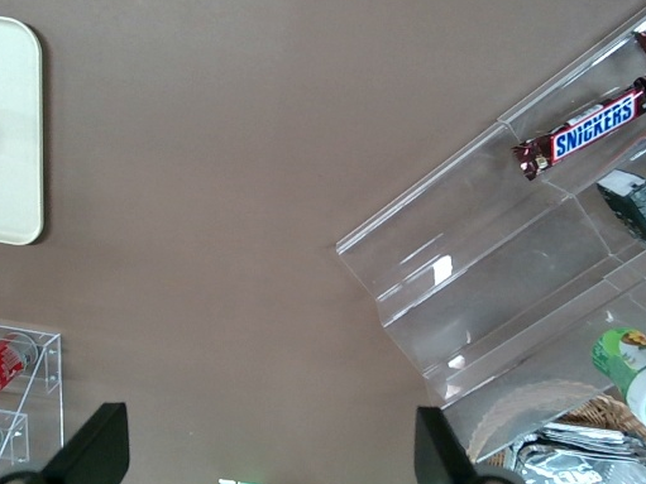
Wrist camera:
farthest of pixel (507, 159) and pixel (185, 455): pixel (185, 455)
camera-to-pixel (162, 166) distance: 57 cm
pixel (368, 327) or pixel (596, 111) in front: pixel (596, 111)
direct distance pixel (142, 134)–pixel (341, 286): 29 cm
